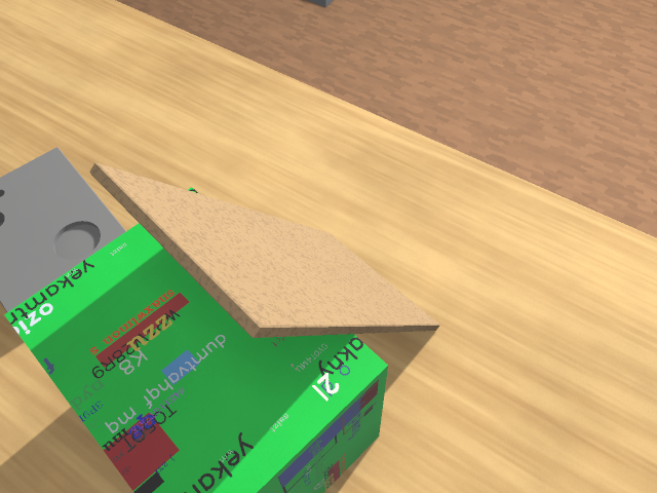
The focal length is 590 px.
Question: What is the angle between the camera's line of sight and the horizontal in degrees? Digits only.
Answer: 56

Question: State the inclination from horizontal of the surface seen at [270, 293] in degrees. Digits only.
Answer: 54

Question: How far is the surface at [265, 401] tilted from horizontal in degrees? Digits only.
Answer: 0

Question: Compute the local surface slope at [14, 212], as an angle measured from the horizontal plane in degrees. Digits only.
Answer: 0

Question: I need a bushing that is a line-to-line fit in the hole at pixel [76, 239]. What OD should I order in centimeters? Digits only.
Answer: 2.9

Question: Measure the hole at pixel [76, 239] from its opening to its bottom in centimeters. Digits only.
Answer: 0.4

